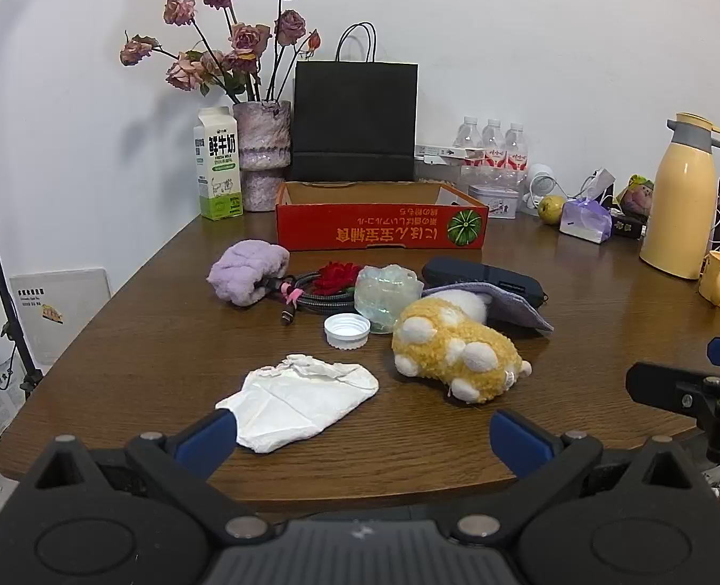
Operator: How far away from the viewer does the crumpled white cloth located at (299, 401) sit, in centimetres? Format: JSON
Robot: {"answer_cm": 27.1}
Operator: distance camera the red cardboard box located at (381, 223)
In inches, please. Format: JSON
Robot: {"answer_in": 23.3}
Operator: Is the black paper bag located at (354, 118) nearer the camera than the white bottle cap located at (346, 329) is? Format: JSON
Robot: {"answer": false}
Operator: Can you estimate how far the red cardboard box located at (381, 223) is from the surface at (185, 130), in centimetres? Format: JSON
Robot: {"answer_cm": 60.8}
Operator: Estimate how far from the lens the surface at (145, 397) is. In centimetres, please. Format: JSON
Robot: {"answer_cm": 28.1}
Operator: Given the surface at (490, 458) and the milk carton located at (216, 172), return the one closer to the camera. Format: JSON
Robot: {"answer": "surface at (490, 458)"}
